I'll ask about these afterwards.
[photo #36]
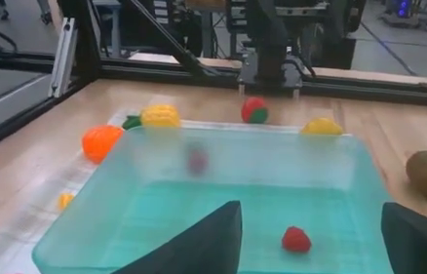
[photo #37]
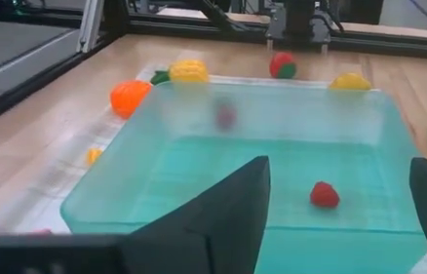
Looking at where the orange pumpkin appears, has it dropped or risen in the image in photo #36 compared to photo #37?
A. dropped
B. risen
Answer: A
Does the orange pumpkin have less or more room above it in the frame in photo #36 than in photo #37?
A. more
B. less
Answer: A
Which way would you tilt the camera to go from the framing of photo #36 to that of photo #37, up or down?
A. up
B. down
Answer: B
